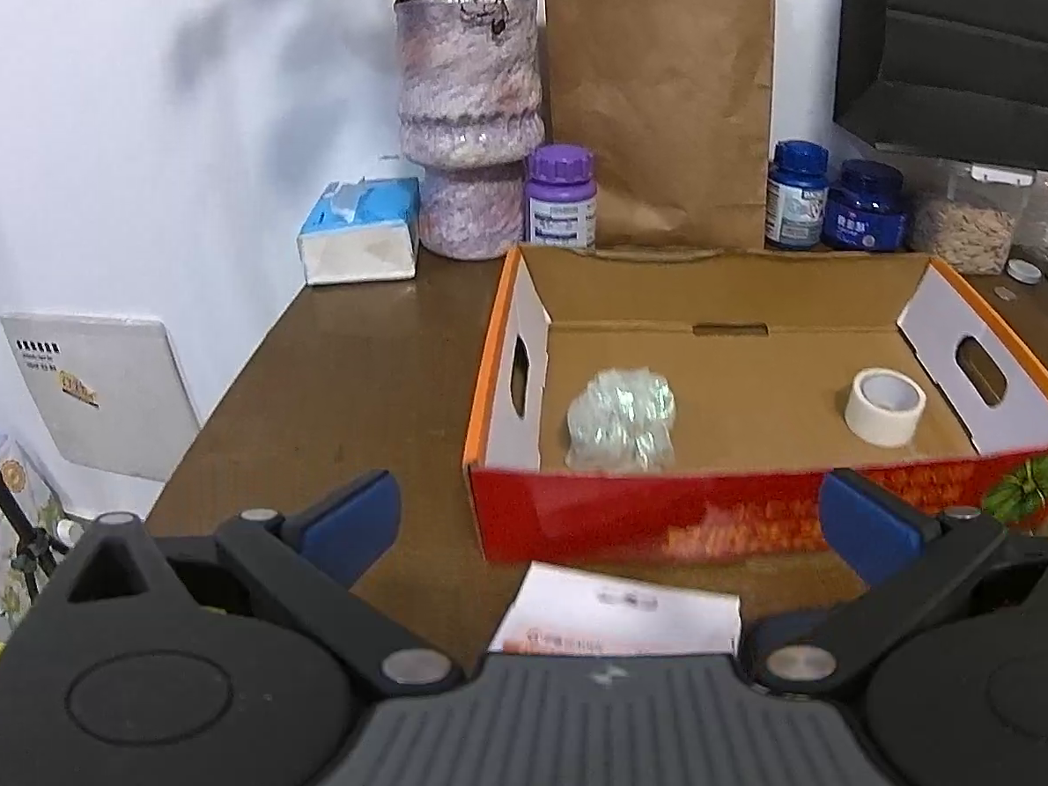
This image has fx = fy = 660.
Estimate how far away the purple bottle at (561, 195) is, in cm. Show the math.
True span ≈ 6.1 cm
Endpoints: (525, 194), (595, 197)
Apparent span = √((595 − 525)² + (197 − 194)²) = 70 px
Distance from the camera = focal length × true span / apparent span = 660 × 6.1 / 70 = 57.5 cm
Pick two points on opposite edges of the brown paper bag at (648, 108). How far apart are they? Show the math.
True span ≈ 20.2 cm
Endpoints: (551, 108), (770, 108)
Apparent span = 770 − 551 = 219 px
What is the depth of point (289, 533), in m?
0.095
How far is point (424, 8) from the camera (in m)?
0.472
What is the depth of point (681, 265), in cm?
47.3
